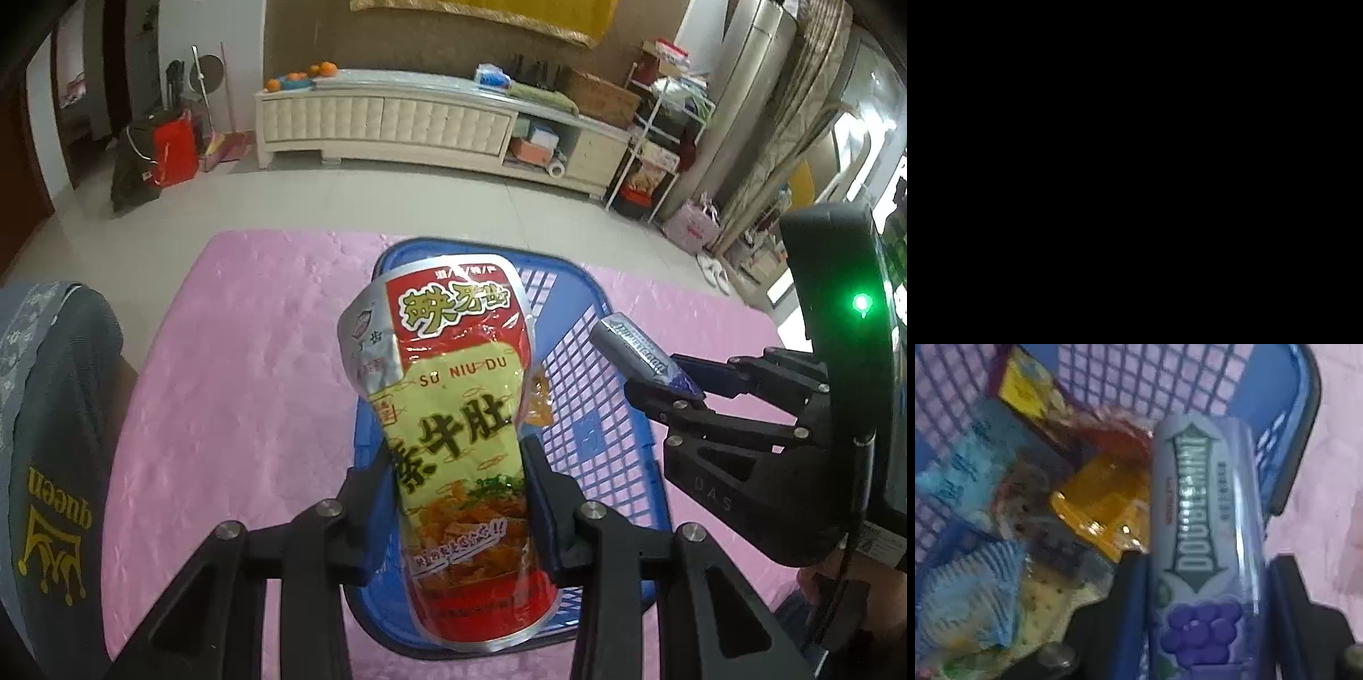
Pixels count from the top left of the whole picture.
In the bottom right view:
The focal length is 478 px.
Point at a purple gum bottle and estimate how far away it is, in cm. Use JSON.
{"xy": [1206, 553], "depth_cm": 10.3}
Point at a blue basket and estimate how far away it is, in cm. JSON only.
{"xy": [1082, 351], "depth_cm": 25.7}
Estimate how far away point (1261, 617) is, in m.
0.096
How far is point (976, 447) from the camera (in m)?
0.212
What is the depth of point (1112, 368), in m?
0.259
